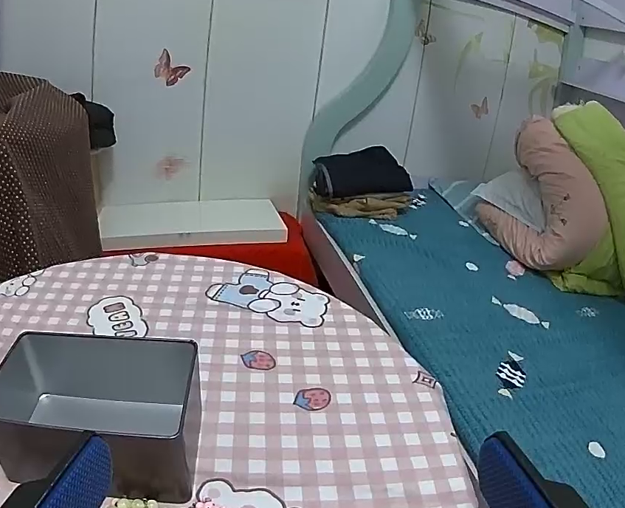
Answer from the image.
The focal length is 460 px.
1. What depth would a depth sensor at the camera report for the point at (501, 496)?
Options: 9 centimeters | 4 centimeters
9 centimeters
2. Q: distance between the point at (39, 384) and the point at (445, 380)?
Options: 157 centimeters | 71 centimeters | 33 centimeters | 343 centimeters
71 centimeters
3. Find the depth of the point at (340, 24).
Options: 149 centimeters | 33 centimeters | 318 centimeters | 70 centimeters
149 centimeters
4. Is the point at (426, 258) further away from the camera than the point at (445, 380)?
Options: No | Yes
Yes
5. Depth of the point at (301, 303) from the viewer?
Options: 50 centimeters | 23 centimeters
50 centimeters
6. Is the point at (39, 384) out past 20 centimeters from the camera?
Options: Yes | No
Yes
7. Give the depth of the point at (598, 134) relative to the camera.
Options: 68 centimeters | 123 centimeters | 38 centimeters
123 centimeters
